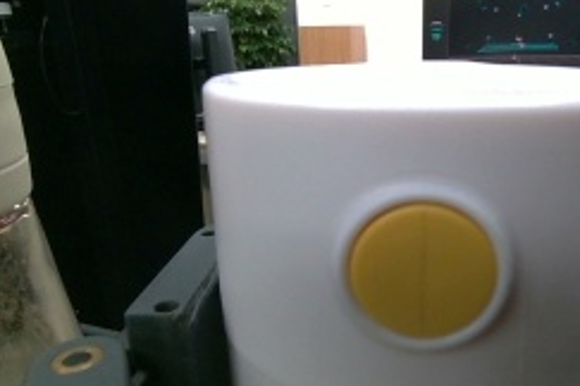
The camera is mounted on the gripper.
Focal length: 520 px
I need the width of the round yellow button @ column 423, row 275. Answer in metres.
~0.017m
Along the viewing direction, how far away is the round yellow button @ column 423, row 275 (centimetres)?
~5.8cm
